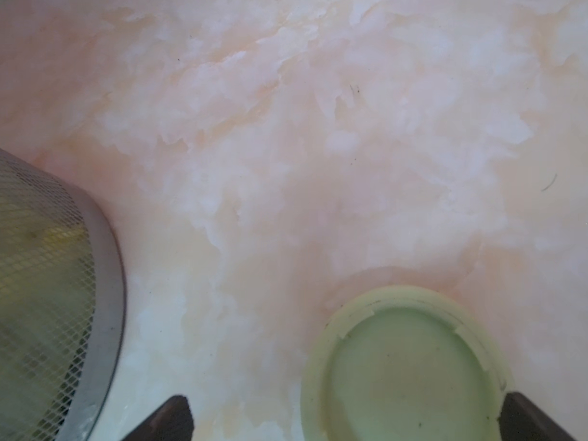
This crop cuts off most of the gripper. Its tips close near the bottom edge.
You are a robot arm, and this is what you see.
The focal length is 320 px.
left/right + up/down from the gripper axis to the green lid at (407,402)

right: 2.6 cm, down: 2.8 cm

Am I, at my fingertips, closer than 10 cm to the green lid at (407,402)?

yes

